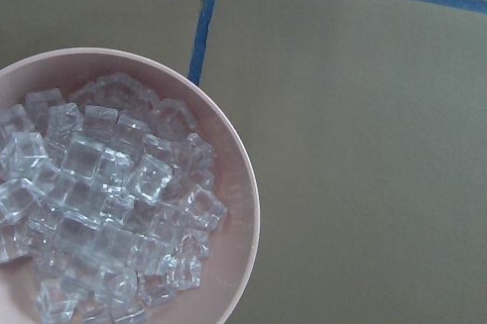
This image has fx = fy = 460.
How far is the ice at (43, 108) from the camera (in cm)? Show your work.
Real span ≈ 2.4 cm
Edge pixels: (30, 115), (62, 99)
Span in the image = √((62 - 30)² + (115 - 99)²) = 36 px
Depth = focal length · real span / span in the image = 460 · 2.4 / 36 = 30.7 cm
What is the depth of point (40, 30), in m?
0.364
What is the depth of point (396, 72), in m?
0.369
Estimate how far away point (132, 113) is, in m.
0.316
